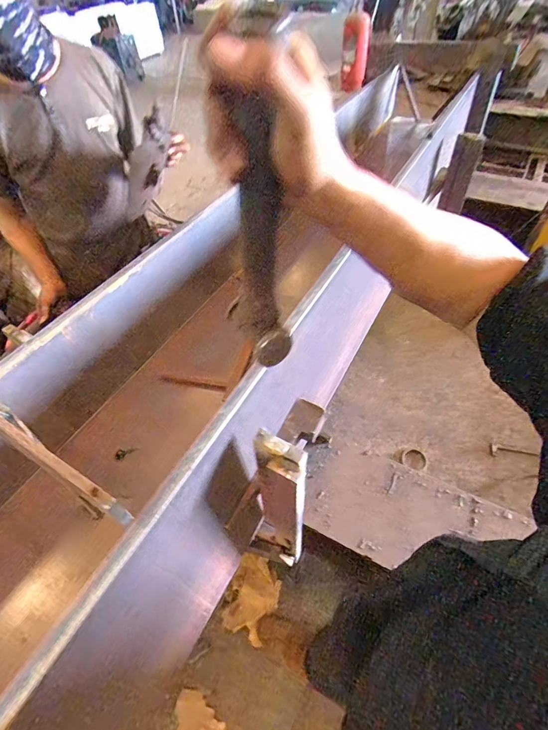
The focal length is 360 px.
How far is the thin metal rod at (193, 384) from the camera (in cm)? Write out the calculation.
Opposite edges: (160, 377), (226, 387)
Real size ≈ 14.8 cm
Size in the image = √((226 − 160)² + (387 − 377)²) = 67 px
Distance from the camera = focal length × real size ÷ size in the image = 360 × 14.8 ÷ 67 = 79.5 cm
